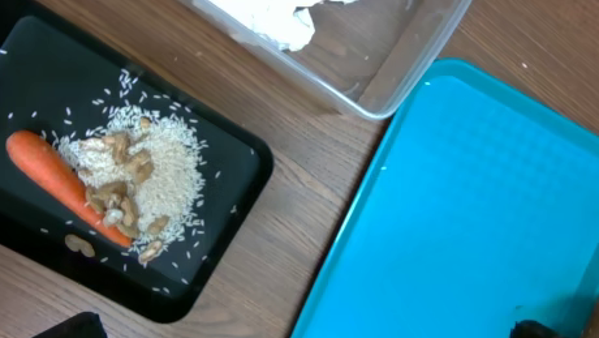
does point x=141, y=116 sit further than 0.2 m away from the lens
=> yep
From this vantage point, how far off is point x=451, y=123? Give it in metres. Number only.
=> 0.440
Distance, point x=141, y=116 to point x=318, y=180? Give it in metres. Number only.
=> 0.177
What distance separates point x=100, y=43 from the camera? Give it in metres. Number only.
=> 0.388
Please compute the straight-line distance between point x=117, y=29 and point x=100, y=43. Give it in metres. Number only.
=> 0.020
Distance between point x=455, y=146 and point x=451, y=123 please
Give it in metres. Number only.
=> 0.025
